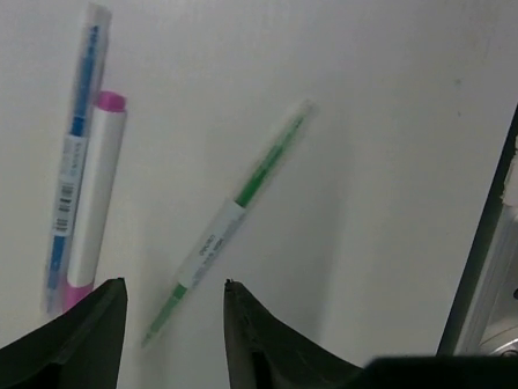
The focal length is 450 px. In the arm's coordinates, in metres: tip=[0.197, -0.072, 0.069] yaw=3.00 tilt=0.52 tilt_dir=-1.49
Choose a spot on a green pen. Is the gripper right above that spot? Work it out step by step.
Green pen: pixel (228, 230)
Spot straight below the gripper: (195, 223)
Error right in the image ≈ 0.016 m
Error up in the image ≈ -0.004 m
Image right, in the arm's axes = (cos(yaw), sin(yaw)) = (cos(3.00), sin(3.00)) = (-0.990, 0.141)
Image up, in the arm's axes = (-sin(yaw), cos(yaw)) = (-0.141, -0.990)
Move = error right × image right + error up × image up = 0.016 × (-0.990, 0.141) + (-0.004) × (-0.141, -0.990) = (-0.015, 0.006) m
New position = tip + move = (0.197, -0.072) + (-0.015, 0.006) = (0.182, -0.066) m
Length of the move = √((-0.015)² + 0.006²) = 0.016 m
Lined up (within 0.02 m)? 0.016 < 0.02, so yes
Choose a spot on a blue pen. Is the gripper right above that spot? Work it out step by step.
Blue pen: pixel (74, 155)
Spot straight below the gripper: (195, 223)
Error right in the image ≈ -0.054 m
Error up in the image ≈ 0.032 m
Image right, in the arm's axes = (cos(yaw), sin(yaw)) = (cos(3.00), sin(3.00)) = (-0.990, 0.141)
Image up, in the arm's axes = (-sin(yaw), cos(yaw)) = (-0.141, -0.990)
Move = error right × image right + error up × image up = -0.054 × (-0.990, 0.141) + 0.032 × (-0.141, -0.990) = (0.049, -0.039) m
New position = tip + move = (0.197, -0.072) + (0.049, -0.039) = (0.246, -0.111) m
Length of the move = √(0.049² + (-0.039)²) = 0.063 m
Lined up (within 0.02 m)? 0.063 ≥ 0.02, so no
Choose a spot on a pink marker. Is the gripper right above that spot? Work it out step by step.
Pink marker: pixel (96, 190)
Spot straight below the gripper: (195, 223)
Error right in the image ≈ -0.046 m
Error up in the image ≈ 0.016 m
Image right, in the arm's axes = (cos(yaw), sin(yaw)) = (cos(3.00), sin(3.00)) = (-0.990, 0.141)
Image up, in the arm's axes = (-sin(yaw), cos(yaw)) = (-0.141, -0.990)
Move = error right × image right + error up × image up = -0.046 × (-0.990, 0.141) + 0.016 × (-0.141, -0.990) = (0.043, -0.022) m
New position = tip + move = (0.197, -0.072) + (0.043, -0.022) = (0.240, -0.094) m
Length of the move = √(0.043² + (-0.022)²) = 0.048 m
Lined up (within 0.02 m)? 0.048 ≥ 0.02, so no
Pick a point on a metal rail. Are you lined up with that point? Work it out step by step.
Metal rail: pixel (511, 294)
Spot straight below the gripper: (195, 223)
Error right in the image ≈ 0.148 m
Error up in the image ≈ -0.029 m
Image right, in the arm's axes = (cos(yaw), sin(yaw)) = (cos(3.00), sin(3.00)) = (-0.990, 0.141)
Image up, in the arm's axes = (-sin(yaw), cos(yaw)) = (-0.141, -0.990)
Move = error right × image right + error up × image up = 0.148 × (-0.990, 0.141) + (-0.029) × (-0.141, -0.990) = (-0.142, 0.050) m
New position = tip + move = (0.197, -0.072) + (-0.142, 0.050) = (0.055, -0.022) m
Length of the move = √((-0.142)² + 0.050²) = 0.151 m
Lined up (within 0.02 m)? 0.151 ≥ 0.02, so no
